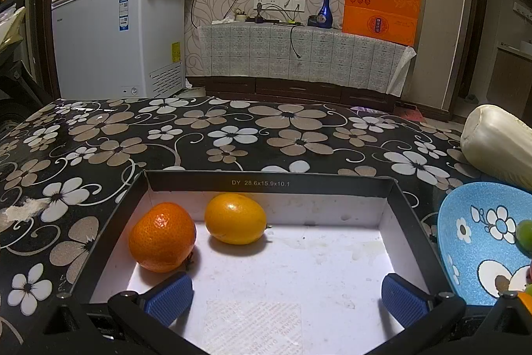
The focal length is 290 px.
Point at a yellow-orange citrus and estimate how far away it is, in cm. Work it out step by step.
Pixel: (235, 218)
Opposite edges: (204, 218), (266, 218)
Apparent size = 266 − 204 = 62 px
Actual size ≈ 3.8 cm
Distance = focal length × actual size / apparent size = 290 × 3.8 / 62 = 17.8 cm
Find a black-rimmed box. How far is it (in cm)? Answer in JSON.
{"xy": [417, 233], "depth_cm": 15.5}
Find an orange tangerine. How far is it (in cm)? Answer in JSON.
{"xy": [162, 237], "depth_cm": 14.3}
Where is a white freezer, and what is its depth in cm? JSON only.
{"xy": [120, 45], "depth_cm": 127.3}
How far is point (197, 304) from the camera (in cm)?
14.9
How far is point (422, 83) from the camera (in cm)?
176.3
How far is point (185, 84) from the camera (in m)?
1.933
